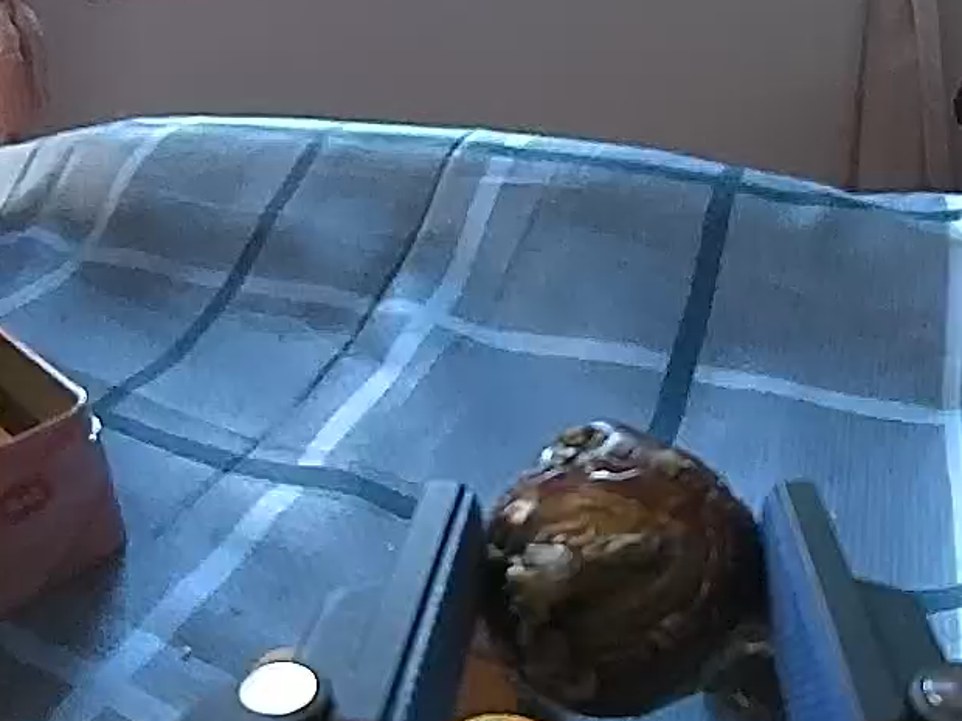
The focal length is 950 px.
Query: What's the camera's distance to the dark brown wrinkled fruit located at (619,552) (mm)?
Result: 111
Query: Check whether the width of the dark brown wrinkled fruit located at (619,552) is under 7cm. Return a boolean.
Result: True
